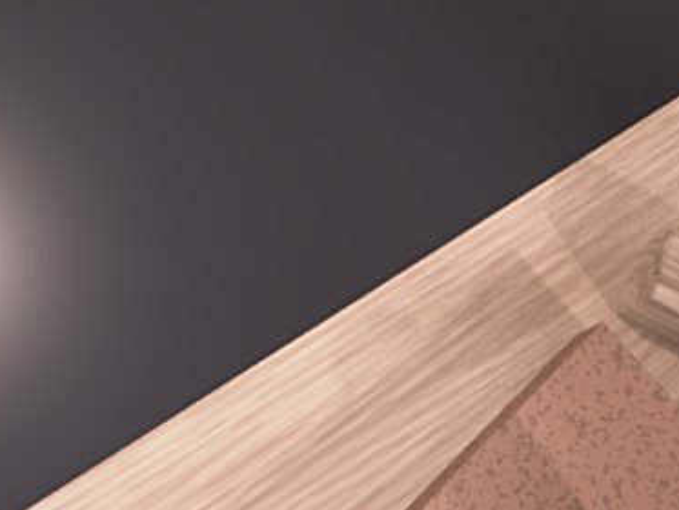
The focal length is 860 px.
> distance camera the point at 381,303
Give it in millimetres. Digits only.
379
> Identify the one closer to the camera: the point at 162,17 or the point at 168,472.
point at 168,472
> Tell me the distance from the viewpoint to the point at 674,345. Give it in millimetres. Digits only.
404
